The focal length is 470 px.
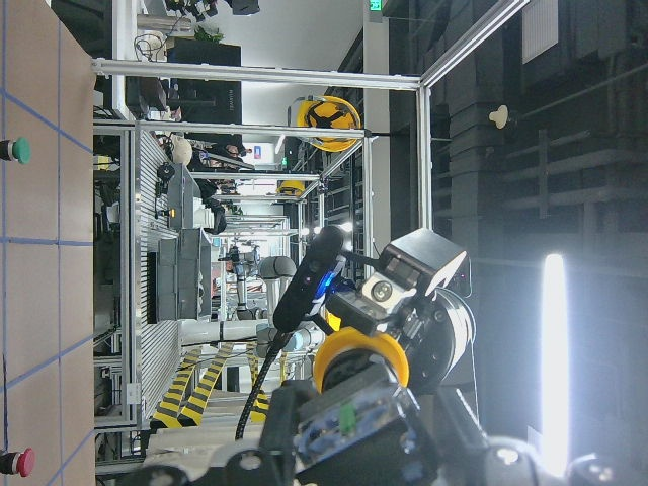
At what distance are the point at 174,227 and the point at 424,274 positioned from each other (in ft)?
6.707

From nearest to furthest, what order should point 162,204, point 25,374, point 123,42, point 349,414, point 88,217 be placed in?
point 349,414 < point 25,374 < point 88,217 < point 123,42 < point 162,204

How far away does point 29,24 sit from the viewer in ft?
2.804

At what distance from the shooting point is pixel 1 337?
2.468ft

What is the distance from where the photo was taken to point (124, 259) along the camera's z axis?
1.663 metres

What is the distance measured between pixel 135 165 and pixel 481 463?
70.66 inches

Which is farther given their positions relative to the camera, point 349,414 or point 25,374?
point 25,374

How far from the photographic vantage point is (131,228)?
167.7 centimetres

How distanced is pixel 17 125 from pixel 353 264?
715mm

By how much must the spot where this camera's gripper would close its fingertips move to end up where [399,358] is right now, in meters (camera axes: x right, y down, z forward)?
(0.017, -0.011, 0.032)

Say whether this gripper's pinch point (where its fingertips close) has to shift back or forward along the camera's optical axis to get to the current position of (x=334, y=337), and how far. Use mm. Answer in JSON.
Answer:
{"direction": "forward", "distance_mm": 37}

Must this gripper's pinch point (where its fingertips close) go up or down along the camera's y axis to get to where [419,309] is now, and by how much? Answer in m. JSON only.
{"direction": "up", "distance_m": 0.020}

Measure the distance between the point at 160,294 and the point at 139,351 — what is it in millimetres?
297

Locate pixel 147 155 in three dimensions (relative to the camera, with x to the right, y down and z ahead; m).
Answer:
(-0.706, -0.352, 1.847)

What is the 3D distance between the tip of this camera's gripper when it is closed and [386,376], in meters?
0.020

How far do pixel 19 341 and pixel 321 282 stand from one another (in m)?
0.727

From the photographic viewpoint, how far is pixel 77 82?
3.657ft

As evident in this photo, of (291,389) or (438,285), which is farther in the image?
(438,285)

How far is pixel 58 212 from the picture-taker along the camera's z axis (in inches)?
38.94

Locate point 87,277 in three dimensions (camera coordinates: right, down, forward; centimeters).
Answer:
(-60.3, 8.4, 118.4)

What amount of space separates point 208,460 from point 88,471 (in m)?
1.318

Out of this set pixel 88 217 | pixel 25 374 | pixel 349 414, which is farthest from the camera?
pixel 88 217

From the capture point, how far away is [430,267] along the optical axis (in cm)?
23.9

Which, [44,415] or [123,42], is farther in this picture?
[123,42]

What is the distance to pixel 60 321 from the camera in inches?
39.34

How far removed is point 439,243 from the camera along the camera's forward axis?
274mm

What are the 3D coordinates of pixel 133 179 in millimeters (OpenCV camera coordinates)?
(-699, -235, 1695)
